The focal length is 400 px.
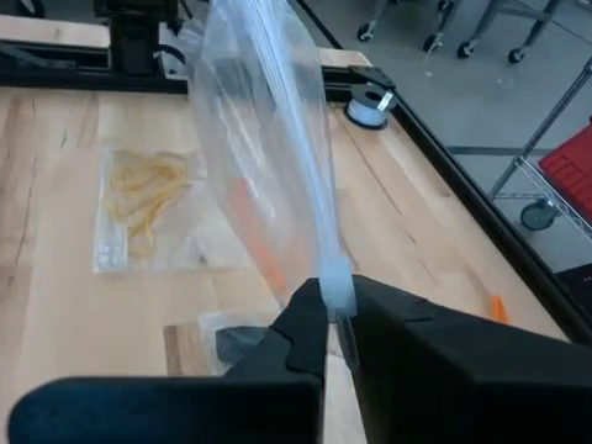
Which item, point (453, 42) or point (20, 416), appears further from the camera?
point (453, 42)

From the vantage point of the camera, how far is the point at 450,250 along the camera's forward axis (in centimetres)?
42.4

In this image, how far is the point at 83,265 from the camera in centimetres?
30.8

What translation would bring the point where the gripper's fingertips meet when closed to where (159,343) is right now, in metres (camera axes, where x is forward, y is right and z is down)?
(0.171, -0.105, 0.067)

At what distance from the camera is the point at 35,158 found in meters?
0.374

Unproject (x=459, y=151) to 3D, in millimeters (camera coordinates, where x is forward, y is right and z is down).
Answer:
(2078, 843, -367)

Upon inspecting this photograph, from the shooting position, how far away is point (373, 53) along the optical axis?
2.740m

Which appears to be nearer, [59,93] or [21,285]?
[21,285]

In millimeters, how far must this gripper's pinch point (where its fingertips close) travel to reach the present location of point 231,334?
192

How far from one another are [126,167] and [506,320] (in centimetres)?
39.0

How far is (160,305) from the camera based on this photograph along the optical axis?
0.986ft

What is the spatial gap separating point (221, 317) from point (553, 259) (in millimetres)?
1651

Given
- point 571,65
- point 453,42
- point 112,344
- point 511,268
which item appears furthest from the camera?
point 571,65

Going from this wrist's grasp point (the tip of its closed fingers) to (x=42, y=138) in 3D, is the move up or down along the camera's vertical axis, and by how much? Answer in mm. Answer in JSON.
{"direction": "up", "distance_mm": 103}

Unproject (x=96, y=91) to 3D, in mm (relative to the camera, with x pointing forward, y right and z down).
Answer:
(472, -239, -156)

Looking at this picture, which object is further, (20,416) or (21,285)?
(21,285)

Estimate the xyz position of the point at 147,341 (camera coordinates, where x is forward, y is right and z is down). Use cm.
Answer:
(27.9, -10.5, 8.4)

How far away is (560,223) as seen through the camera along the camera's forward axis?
172.6cm

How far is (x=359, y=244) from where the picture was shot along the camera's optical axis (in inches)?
15.62

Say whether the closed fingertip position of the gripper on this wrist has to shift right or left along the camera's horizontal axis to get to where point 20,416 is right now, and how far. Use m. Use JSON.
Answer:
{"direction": "left", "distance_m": 0.033}

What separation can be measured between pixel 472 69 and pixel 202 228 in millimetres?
3157

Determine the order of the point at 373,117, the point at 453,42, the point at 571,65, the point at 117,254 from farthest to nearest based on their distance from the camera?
the point at 571,65 > the point at 453,42 > the point at 373,117 > the point at 117,254

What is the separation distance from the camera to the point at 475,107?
250.0 centimetres

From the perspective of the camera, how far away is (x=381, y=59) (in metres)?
2.704

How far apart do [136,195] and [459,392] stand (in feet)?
1.209

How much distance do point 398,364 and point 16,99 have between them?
0.513 meters

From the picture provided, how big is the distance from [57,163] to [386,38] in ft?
10.081
